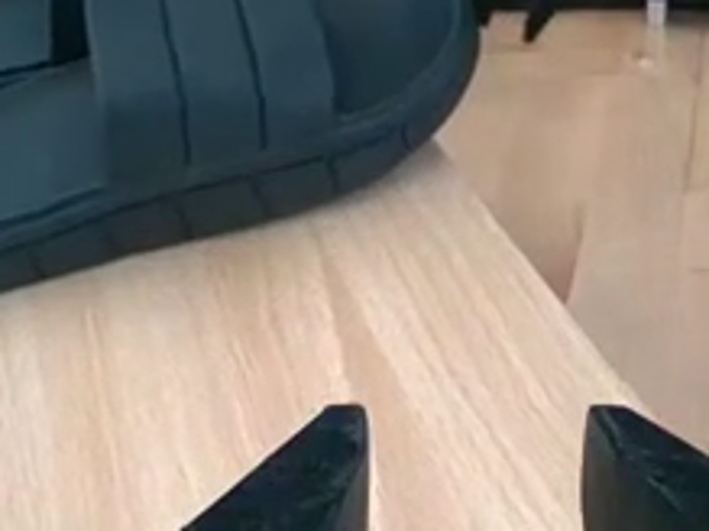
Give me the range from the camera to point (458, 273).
29.3 cm
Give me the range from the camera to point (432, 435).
25.0 cm
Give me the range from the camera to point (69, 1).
37.1 cm
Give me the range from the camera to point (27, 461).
26.9 cm
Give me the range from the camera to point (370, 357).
27.5 cm
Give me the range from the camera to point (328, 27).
36.3 cm
